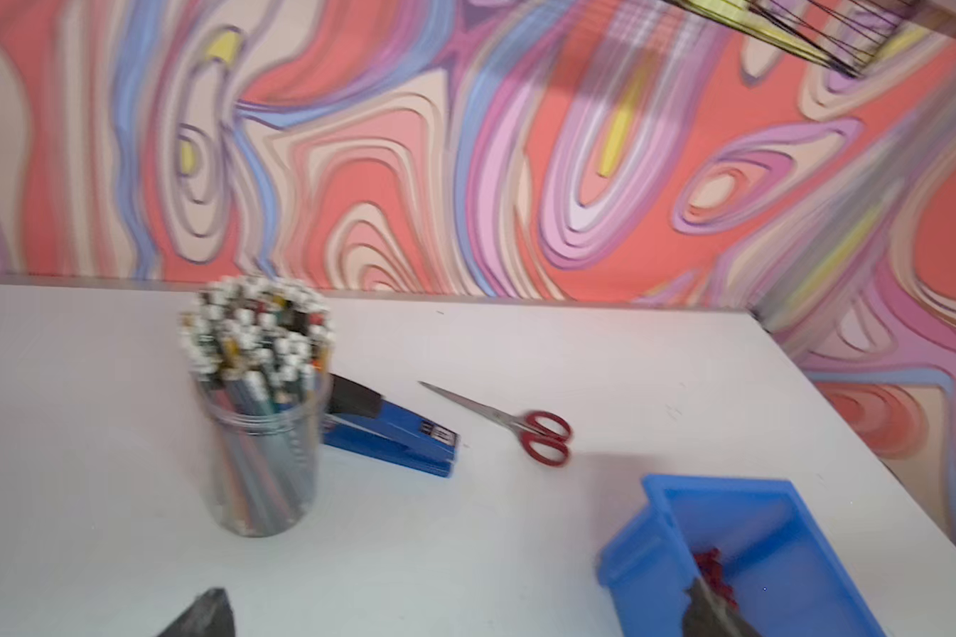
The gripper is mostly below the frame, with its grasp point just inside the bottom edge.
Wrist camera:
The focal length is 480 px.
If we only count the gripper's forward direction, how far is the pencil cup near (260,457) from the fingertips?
188 millimetres

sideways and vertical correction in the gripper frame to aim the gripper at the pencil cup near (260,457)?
left by 127 millimetres / down by 116 millimetres

